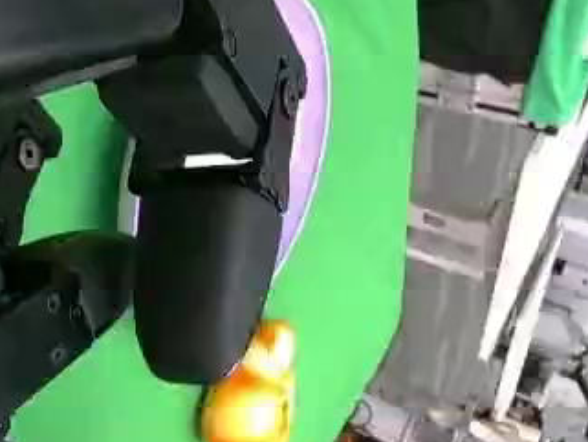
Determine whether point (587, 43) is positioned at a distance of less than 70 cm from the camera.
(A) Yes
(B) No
B
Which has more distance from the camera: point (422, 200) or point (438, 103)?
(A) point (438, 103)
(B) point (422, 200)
B
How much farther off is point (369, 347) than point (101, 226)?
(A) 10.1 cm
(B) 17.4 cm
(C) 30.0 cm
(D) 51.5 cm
D
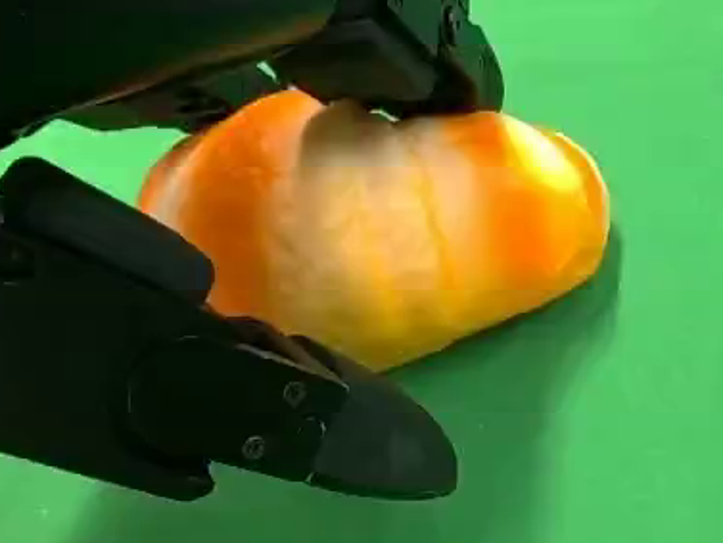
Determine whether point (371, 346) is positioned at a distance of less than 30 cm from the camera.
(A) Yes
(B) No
A
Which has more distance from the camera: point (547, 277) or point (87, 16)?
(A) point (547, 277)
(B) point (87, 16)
A
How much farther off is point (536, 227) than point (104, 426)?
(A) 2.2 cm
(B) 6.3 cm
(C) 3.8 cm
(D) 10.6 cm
B
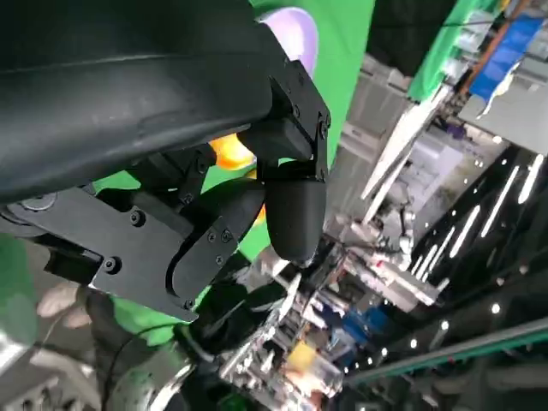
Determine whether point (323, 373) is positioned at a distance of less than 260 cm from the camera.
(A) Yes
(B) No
B
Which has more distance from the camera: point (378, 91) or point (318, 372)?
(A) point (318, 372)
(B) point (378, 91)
A
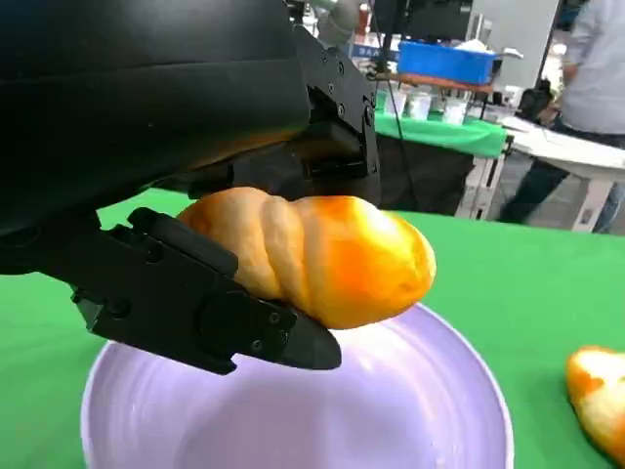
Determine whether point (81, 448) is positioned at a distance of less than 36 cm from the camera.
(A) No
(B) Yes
B
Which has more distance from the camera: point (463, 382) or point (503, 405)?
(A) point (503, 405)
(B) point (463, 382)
B
